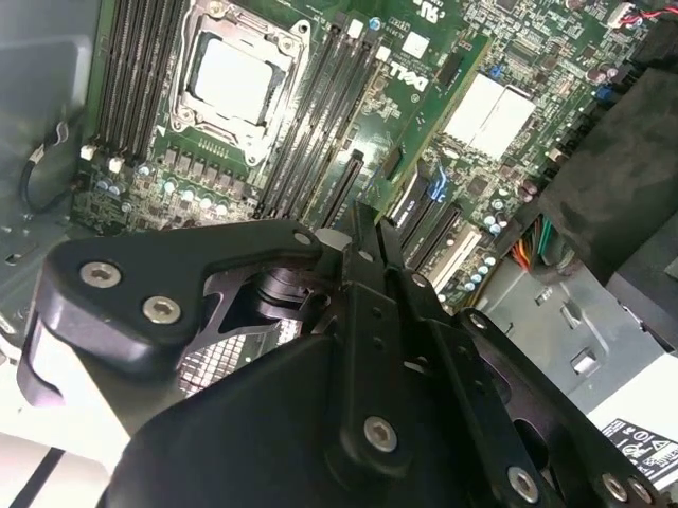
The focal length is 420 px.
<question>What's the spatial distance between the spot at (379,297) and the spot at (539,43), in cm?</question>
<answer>23.5 cm</answer>
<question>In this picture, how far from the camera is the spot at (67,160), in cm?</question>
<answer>29.9 cm</answer>
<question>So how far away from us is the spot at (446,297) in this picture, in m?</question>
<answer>0.353 m</answer>
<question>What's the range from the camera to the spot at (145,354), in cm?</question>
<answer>6.6 cm</answer>
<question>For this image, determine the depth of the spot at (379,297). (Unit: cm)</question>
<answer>10.1 cm</answer>
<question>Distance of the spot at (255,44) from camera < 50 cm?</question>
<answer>yep</answer>
